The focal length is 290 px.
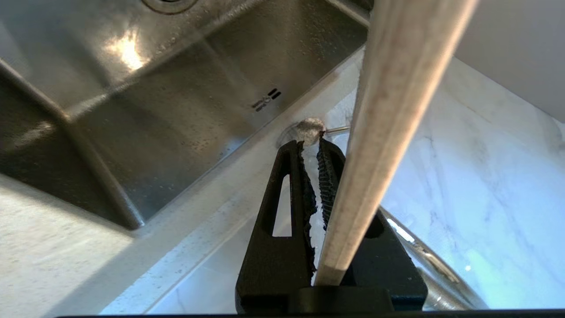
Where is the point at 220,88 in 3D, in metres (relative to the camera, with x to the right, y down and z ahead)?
(-0.094, -0.108, 0.434)

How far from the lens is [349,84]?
1.644 feet

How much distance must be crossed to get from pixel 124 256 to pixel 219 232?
137 mm

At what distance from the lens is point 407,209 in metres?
0.462

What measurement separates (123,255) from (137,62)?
272 millimetres

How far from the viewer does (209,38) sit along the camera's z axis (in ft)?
1.545

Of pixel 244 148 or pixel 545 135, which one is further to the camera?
pixel 545 135

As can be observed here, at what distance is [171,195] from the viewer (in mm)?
365

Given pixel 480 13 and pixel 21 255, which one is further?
pixel 480 13

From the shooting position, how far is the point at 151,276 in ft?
1.312

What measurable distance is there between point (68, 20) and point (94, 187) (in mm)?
197

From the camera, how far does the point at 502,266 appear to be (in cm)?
42.3

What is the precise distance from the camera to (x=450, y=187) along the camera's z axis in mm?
478

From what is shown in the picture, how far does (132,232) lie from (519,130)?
0.664m

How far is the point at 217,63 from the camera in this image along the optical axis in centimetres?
45.2

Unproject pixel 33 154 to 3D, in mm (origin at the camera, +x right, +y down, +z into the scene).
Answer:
(-317, -7, 361)

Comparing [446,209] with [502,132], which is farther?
[502,132]

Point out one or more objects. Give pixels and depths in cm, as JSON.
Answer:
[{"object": "basin", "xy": [176, 88], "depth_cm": 43.1}, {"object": "marble wall", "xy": [476, 176], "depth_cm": 48.6}]
